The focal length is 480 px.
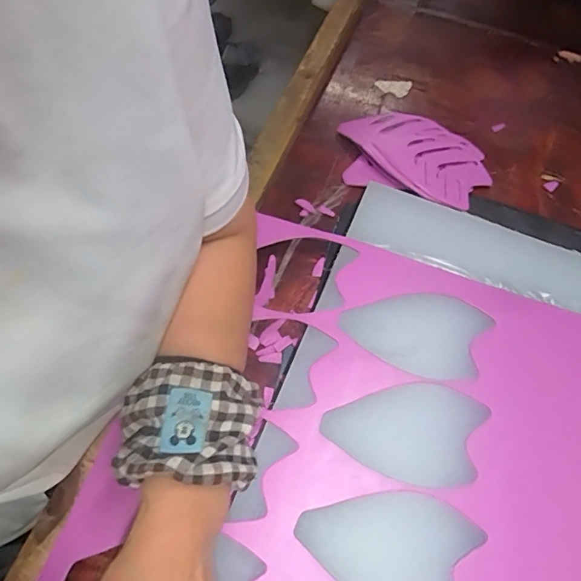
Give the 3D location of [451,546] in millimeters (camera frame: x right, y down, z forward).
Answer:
(115, 183, 344)

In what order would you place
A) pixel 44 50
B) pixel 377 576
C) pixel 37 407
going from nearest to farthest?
pixel 44 50, pixel 37 407, pixel 377 576

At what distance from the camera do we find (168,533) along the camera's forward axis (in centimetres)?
25.3

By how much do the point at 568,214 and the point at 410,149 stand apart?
0.19 metres

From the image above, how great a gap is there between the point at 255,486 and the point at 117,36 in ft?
0.98

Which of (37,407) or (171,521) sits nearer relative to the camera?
(37,407)

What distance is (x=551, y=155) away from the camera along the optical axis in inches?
21.68

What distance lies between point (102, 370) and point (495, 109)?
0.54m

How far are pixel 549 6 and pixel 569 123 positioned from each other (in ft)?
0.91

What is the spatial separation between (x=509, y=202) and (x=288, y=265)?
25.1 centimetres

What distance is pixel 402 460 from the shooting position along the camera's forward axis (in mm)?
371

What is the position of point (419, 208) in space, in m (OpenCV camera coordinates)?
(0.127, -0.081, 0.478)

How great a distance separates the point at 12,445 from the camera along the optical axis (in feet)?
0.76

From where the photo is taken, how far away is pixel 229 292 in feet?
1.08

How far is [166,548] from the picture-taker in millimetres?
248

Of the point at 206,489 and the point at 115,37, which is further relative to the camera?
the point at 206,489

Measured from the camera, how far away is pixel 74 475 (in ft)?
1.21

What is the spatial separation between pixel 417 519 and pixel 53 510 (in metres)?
0.27

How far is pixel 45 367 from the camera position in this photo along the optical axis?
8.87 inches

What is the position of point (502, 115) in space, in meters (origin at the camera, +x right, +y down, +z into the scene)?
(0.252, -0.208, 0.576)

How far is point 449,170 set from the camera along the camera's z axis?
1.702ft

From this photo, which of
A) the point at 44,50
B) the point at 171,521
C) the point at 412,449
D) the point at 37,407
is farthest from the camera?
the point at 412,449

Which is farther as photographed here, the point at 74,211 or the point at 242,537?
the point at 242,537
